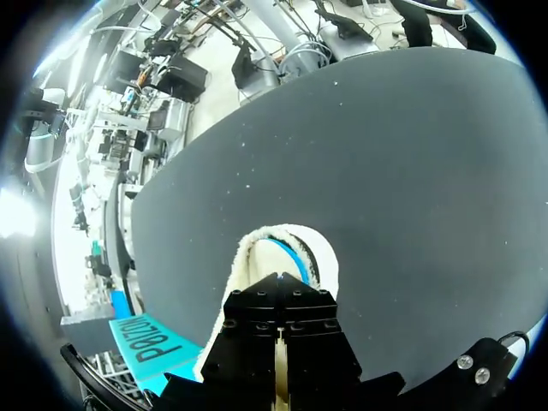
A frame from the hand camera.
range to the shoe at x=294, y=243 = 106 mm.
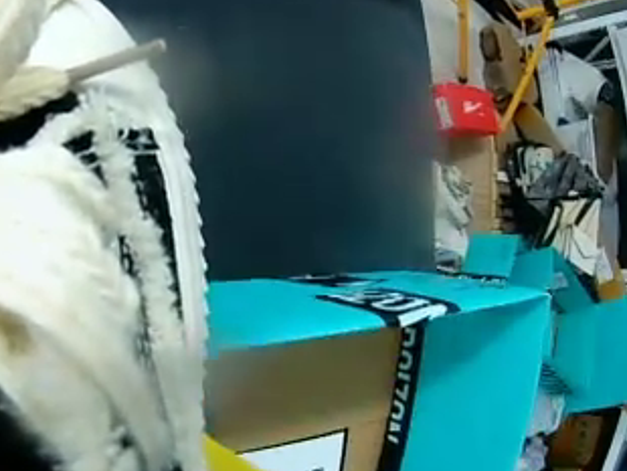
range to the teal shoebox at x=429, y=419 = 360 mm.
